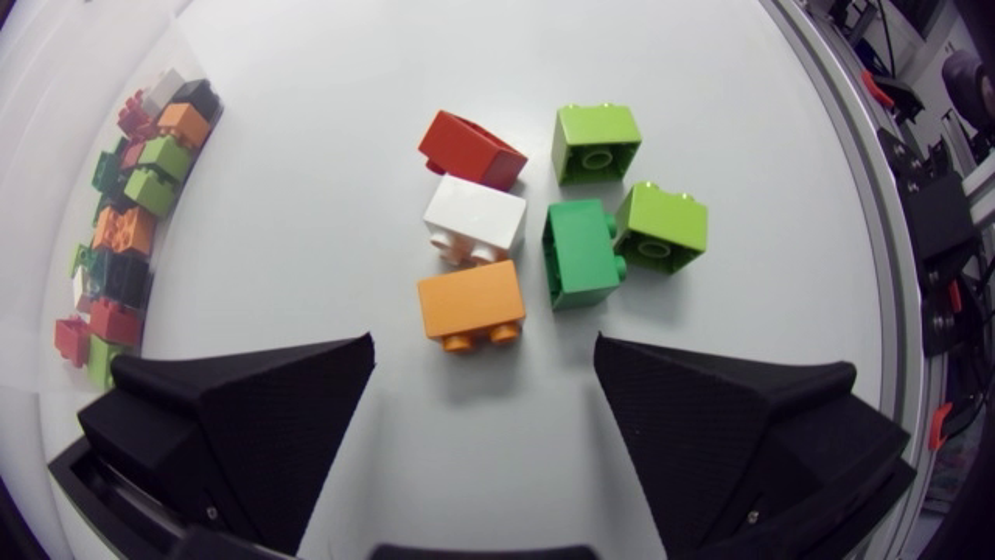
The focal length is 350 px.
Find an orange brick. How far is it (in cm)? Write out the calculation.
Pixel: (470, 304)
Endpoints: (424, 320), (521, 298)
Apparent span = √((521 - 424)² + (320 - 298)²) = 99 px
True span ≈ 3.1 cm
Depth = focal length · true span / apparent span = 350 · 3.1 / 99 = 11.0 cm
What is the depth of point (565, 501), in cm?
11.1
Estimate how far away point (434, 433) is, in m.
0.124
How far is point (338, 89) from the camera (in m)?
0.189
